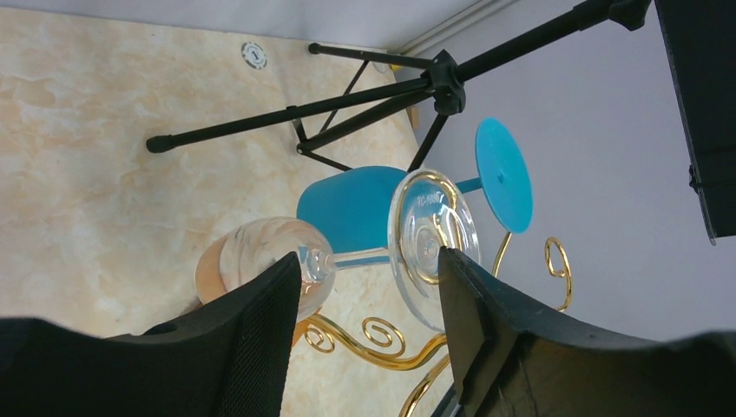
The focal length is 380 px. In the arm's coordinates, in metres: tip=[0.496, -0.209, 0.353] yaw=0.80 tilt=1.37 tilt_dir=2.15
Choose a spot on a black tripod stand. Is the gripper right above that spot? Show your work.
Black tripod stand: at (443, 78)
Where the gripper would land: (374, 257)
Offset right in the image ≈ 0.159 m
Offset up in the image ≈ 0.231 m
Image right, in the arm's axes = (cos(yaw), sin(yaw)) = (cos(0.80), sin(0.80)) = (0.697, 0.717)
Image up, in the arm's axes = (-sin(yaw), cos(yaw)) = (-0.717, 0.697)
Move = offset right × image right + offset up × image up = 0.159 × (0.697, 0.717) + 0.231 × (-0.717, 0.697) = (-0.055, 0.275) m
Goal = tip + move = (0.496, -0.209) + (-0.055, 0.275) = (0.441, 0.066) m
Length of the move = √((-0.055)² + 0.275²) = 0.280 m
Lined up (within 0.02 m)? 0.280 ≥ 0.02, so no
